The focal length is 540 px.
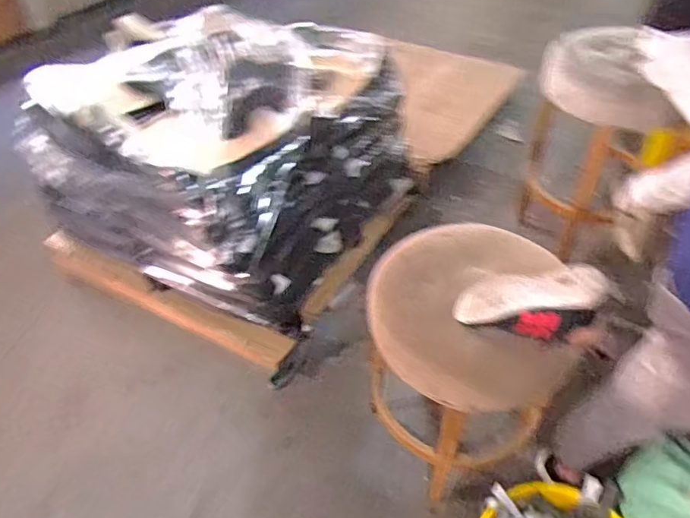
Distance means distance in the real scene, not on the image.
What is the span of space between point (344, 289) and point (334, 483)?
25.40 inches

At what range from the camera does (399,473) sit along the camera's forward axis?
147.3 centimetres

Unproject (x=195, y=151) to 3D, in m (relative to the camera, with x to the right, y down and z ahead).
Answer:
(-0.374, -0.269, 1.353)

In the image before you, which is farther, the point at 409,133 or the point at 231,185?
the point at 409,133

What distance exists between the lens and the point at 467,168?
2.48 metres

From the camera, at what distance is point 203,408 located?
170.6 centimetres

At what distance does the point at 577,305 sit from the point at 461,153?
160.4 cm

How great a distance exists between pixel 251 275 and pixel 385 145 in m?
0.67

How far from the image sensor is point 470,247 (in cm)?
123.6

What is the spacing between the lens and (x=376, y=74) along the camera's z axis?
170.4 centimetres

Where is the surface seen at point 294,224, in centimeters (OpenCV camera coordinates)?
(-14.2, -9.8, 152.8)

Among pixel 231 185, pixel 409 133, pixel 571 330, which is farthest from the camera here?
pixel 409 133

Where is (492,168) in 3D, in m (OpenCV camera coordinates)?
(0.678, -0.418, 2.499)

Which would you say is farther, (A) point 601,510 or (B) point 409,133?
(B) point 409,133

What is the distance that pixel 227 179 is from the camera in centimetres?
137.3

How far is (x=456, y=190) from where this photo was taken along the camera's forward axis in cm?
249.5

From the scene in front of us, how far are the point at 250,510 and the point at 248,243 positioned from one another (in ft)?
2.34

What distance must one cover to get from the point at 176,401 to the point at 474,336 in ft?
3.60

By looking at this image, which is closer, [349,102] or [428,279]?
[428,279]

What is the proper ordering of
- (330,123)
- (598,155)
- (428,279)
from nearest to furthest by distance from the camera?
(428,279) < (330,123) < (598,155)

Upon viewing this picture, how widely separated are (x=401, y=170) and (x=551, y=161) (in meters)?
0.58

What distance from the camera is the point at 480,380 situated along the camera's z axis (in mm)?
1068

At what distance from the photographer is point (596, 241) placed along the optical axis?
1827 mm
